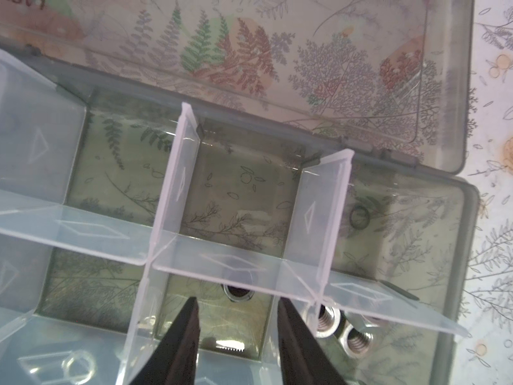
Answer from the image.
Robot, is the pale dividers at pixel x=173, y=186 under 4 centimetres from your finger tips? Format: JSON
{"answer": false}
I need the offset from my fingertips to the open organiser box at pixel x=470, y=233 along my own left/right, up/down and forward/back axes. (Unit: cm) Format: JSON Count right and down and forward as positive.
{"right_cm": 11.5, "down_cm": -2.1, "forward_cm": 2.6}
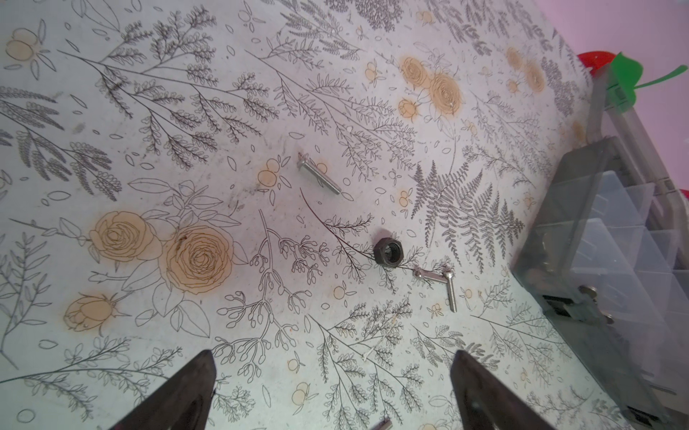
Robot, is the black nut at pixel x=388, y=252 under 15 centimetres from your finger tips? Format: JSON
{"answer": true}
